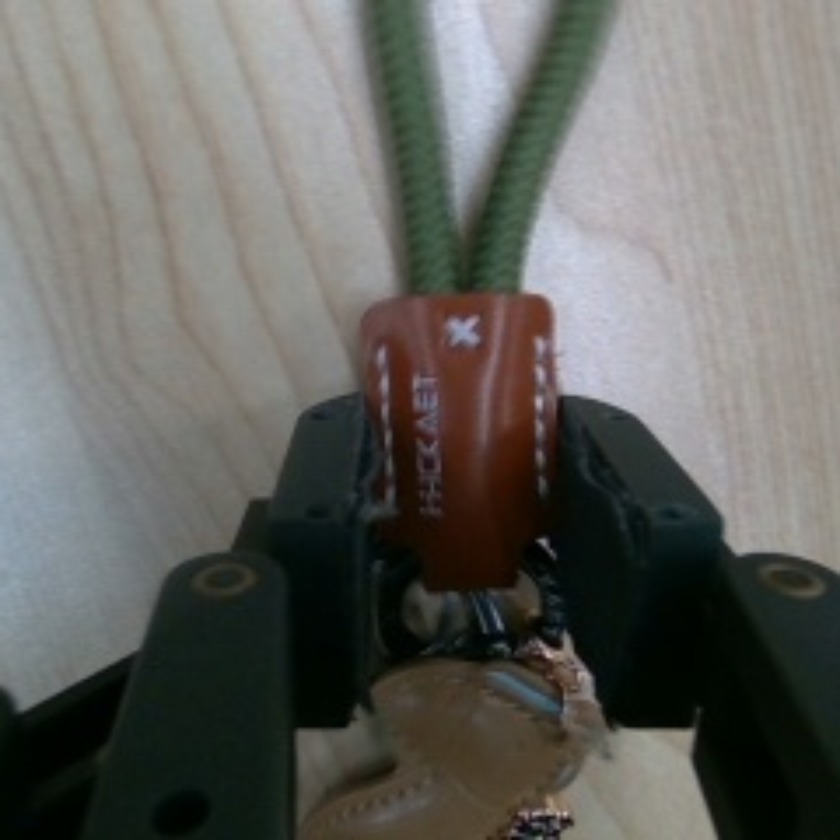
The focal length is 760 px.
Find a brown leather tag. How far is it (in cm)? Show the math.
Location: (460, 365)
Opposite edges: (455, 294), (472, 587)
Apparent size = √((472 − 455)² + (587 − 294)²) = 293 px
Physical size ≈ 3.3 cm
Depth = focal length × physical size ÷ apparent size = 760 × 3.3 ÷ 293 = 8.6 cm
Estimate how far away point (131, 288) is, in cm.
10.3
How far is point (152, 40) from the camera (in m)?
0.097
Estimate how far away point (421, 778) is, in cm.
9.1
